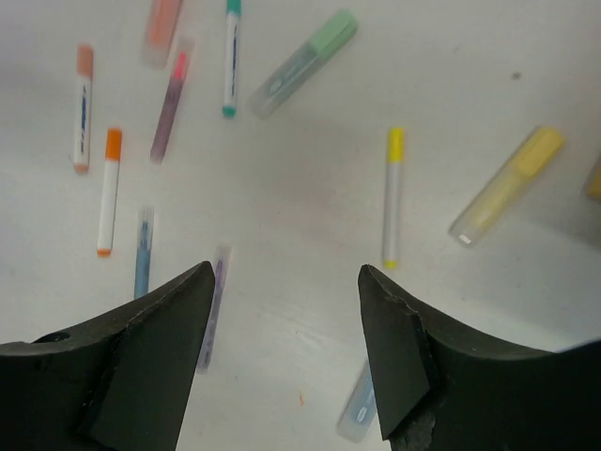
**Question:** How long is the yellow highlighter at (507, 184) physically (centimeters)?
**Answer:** 12.3 cm.

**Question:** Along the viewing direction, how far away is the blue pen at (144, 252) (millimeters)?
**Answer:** 351 mm.

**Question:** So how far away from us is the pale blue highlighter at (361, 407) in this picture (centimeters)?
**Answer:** 32.3 cm.

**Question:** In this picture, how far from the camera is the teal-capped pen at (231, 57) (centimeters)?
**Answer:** 33.6 cm.

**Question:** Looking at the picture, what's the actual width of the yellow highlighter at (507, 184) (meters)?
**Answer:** 0.028 m.

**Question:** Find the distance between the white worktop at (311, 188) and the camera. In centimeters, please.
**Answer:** 33.6 cm.

